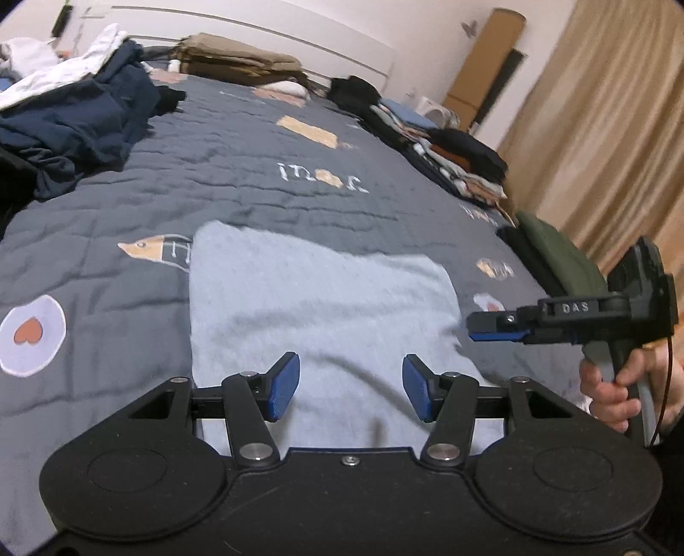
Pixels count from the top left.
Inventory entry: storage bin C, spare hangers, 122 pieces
**Which is nearer to the camera, would you say: the dark grey quilted bedspread @ (x=257, y=180) or the spot at pixel (x=222, y=72)?**
dark grey quilted bedspread @ (x=257, y=180)

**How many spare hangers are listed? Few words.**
122 pieces

**Find out if the spot at pixel (x=293, y=60) is farther than 50 cm from the camera
Reply YES or NO.**
YES

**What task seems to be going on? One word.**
Folding

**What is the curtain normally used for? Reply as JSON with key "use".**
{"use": "covering a window"}

**What's the camera's distance to the light grey garment @ (x=325, y=308) in centimeters? Leave out the unit.**
25.5

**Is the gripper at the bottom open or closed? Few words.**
It is open

